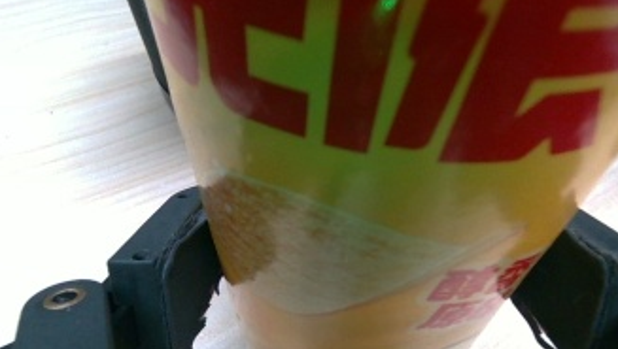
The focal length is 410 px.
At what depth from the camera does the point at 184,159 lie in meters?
0.22

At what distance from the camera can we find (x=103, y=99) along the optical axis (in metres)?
0.26

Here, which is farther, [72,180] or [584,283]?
[72,180]

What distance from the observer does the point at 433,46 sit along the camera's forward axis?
34 mm

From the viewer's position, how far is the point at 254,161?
4.8cm

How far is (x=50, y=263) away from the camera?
0.18 metres

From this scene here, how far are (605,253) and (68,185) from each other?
22.1 cm

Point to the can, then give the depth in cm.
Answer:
(378,182), 4.4 cm

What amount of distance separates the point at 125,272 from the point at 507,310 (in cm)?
14.8

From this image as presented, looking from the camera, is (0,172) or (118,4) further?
(118,4)

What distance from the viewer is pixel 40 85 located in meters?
0.27

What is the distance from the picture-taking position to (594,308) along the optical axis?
6.8 centimetres

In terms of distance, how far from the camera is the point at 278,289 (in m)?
0.06

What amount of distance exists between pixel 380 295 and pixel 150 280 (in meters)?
0.04

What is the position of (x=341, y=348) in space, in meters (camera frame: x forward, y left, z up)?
(0.069, -0.006, -0.030)

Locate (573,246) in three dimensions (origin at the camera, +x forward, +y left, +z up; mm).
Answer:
(74, -50, -13)

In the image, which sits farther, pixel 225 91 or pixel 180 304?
pixel 180 304

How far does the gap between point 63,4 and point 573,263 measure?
40.5cm
